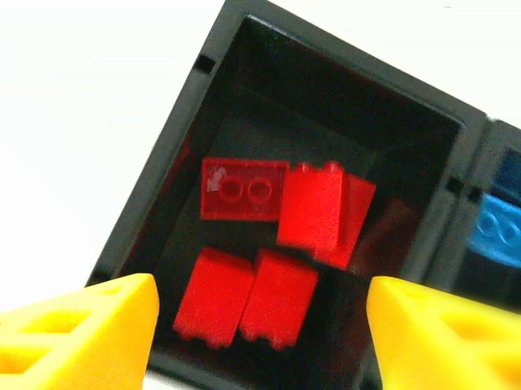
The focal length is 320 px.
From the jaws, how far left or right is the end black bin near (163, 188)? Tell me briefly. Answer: Probably 3.9 cm left.
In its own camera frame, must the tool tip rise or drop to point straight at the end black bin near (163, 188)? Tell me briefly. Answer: Needs to go up.
